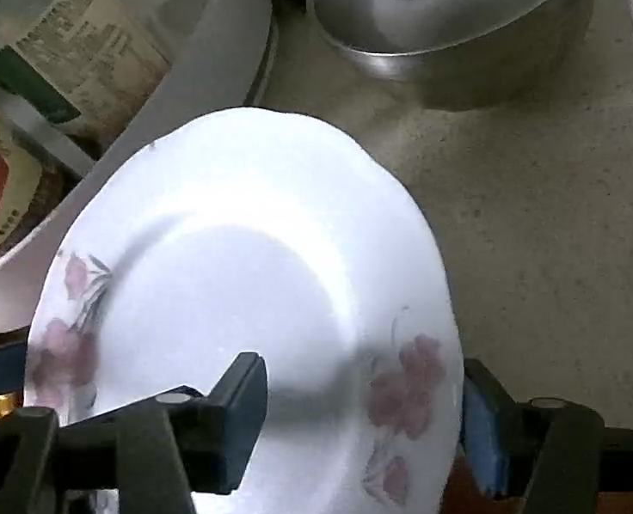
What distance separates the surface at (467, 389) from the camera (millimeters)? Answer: The surface at (467, 389) sits about 116 mm away.
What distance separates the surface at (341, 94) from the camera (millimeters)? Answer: The surface at (341, 94) sits about 290 mm away.
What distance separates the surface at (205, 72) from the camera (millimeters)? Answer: The surface at (205, 72) sits about 272 mm away.
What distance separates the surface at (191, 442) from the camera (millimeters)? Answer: The surface at (191, 442) sits about 97 mm away.
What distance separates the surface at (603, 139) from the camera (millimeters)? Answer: The surface at (603, 139) sits about 211 mm away.
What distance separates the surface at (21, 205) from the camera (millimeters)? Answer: The surface at (21, 205) sits about 251 mm away.
